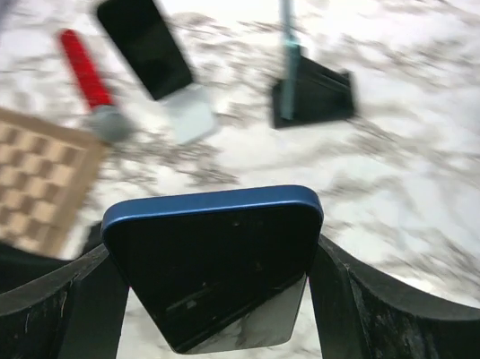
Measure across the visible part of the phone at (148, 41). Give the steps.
Physical size ≈ 6.3 cm
Endpoints: (123, 55), (169, 30)
Size in the image = √((169 - 123)² + (55 - 30)²) = 52 px
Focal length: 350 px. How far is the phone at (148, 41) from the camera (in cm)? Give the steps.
Distance from the camera = focal length · physical size / size in the image = 350 · 6.3 / 52 = 42.4 cm
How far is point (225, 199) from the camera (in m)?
0.106
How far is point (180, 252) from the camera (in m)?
0.119
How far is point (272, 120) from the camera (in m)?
0.486
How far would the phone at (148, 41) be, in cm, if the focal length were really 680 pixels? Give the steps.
Distance from the camera = focal length · physical size / size in the image = 680 · 6.3 / 52 = 82.4 cm
